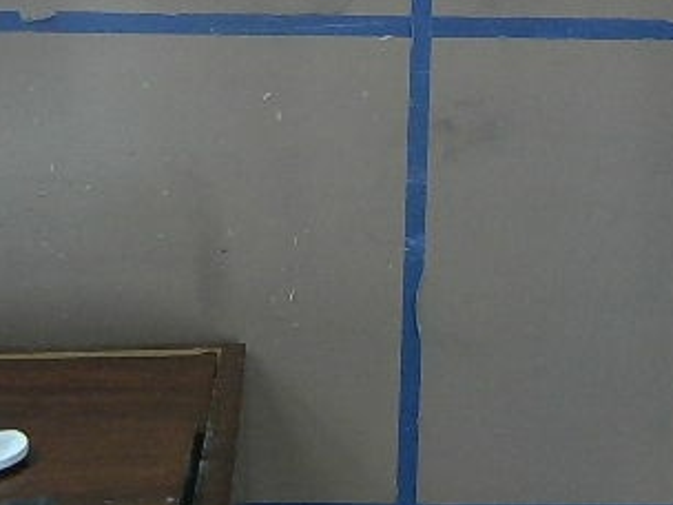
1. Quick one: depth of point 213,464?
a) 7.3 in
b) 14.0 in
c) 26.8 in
b)
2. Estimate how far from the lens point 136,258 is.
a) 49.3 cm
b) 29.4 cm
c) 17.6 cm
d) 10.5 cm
a)
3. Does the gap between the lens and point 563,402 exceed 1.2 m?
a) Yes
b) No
b)
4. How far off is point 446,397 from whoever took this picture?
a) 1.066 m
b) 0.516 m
b)
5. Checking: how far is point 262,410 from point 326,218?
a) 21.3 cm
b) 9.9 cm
b)
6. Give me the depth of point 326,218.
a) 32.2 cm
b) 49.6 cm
b)
